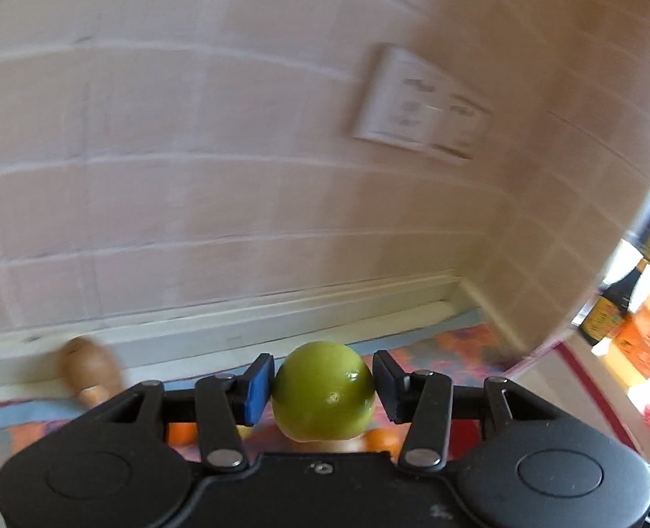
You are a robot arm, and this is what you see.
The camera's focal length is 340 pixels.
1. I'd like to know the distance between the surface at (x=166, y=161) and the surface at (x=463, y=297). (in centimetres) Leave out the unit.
48.9
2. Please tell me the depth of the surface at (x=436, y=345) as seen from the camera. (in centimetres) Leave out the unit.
43.1
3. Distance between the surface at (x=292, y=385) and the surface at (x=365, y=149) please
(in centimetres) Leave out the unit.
22.3
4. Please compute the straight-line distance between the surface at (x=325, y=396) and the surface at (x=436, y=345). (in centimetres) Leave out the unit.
34.7
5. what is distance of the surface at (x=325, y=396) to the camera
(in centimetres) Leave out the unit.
12.3
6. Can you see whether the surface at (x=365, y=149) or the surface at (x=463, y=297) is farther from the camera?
surface at (x=463, y=297)
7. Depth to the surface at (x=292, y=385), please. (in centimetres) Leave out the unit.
13.0
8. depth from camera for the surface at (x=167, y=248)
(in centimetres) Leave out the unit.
25.0
